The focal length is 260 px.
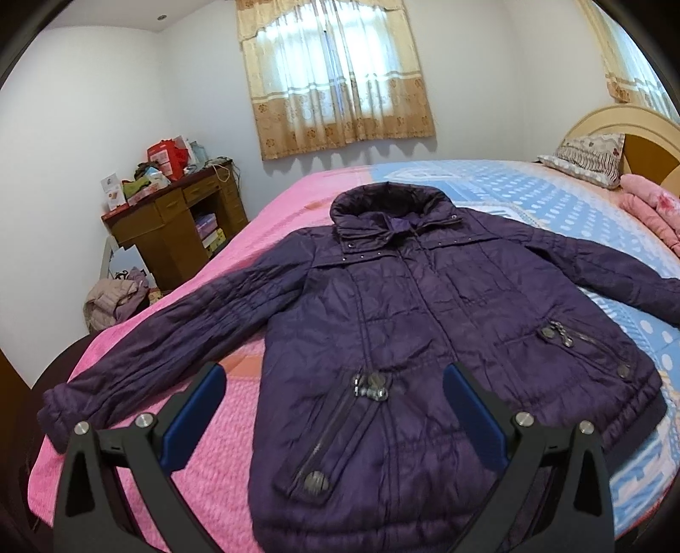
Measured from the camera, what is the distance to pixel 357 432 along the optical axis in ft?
0.582

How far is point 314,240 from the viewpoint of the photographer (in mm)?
474

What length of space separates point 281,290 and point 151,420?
0.295 meters

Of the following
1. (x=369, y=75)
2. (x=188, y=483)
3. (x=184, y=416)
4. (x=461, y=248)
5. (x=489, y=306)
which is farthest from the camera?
(x=369, y=75)

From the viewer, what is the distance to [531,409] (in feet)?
0.497

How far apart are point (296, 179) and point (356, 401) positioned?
7.571ft

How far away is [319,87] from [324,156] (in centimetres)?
63.8

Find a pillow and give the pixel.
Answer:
(587,157)

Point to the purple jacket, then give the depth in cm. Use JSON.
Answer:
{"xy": [425, 323], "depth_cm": 27.4}

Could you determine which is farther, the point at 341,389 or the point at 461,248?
the point at 461,248

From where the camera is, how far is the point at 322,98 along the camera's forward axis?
172.6 centimetres

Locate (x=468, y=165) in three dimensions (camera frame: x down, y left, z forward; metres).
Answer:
(-0.626, -0.696, 1.086)

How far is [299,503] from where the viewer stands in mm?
132

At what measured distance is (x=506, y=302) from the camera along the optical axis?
0.878ft

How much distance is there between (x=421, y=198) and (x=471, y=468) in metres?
0.499

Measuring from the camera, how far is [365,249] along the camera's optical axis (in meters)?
0.431

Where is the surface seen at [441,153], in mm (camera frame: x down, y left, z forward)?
(-1180, -965, 1911)

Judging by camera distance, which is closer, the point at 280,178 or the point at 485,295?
the point at 485,295

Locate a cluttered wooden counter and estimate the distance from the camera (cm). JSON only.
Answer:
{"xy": [174, 229], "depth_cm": 143.2}

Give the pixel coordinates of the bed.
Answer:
(272, 220)

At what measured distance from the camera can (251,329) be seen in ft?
1.051
